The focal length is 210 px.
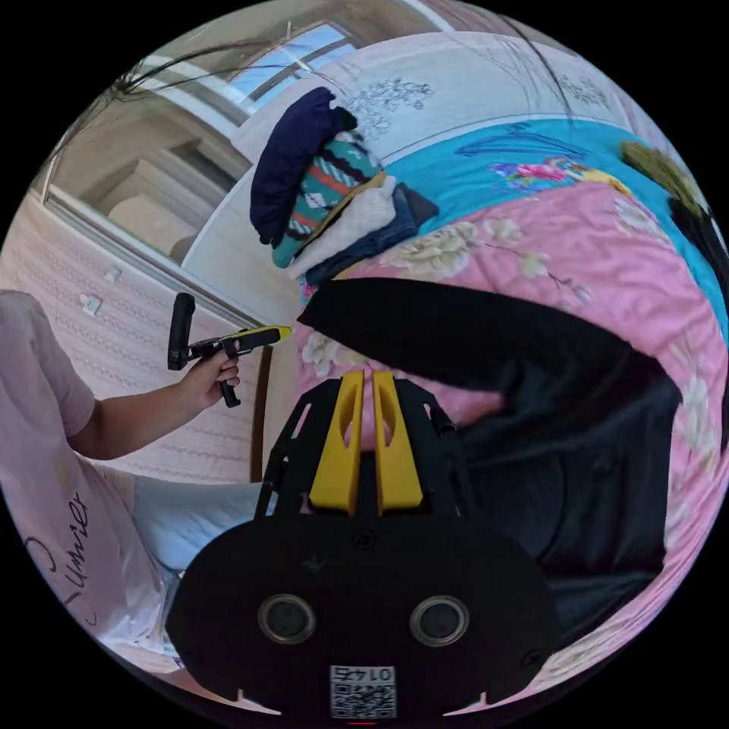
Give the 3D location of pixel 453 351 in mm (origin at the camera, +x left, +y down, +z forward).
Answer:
(-120, -30, 279)

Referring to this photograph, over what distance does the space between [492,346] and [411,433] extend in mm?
233

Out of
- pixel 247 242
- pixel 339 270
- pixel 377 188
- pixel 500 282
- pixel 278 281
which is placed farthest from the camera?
pixel 278 281

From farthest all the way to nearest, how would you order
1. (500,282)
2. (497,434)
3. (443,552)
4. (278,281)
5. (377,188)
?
1. (278,281)
2. (377,188)
3. (500,282)
4. (497,434)
5. (443,552)

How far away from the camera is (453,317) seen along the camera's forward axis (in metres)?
0.297

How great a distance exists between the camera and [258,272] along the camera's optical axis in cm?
122.3

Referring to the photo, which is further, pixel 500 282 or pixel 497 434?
pixel 500 282

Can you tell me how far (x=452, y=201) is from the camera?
0.395 metres

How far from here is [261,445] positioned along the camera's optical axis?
5.035 feet

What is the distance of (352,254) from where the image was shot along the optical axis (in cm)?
47.4

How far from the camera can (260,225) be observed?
38.2cm

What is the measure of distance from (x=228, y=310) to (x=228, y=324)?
12.7cm

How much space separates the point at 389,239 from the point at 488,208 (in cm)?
23.5

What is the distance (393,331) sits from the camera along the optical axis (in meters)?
0.341

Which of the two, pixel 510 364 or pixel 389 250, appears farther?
pixel 389 250

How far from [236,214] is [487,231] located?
1206 millimetres

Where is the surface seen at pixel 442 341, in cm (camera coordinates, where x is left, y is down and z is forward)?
(-10.8, -4.5, 29.3)

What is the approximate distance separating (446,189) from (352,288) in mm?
386

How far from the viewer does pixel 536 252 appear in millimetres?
247

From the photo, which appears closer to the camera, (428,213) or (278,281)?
(428,213)

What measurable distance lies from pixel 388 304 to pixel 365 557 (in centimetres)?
36.8

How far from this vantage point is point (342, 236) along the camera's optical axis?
432mm

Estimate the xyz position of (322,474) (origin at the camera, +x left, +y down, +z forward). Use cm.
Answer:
(1.5, 3.4, 6.6)
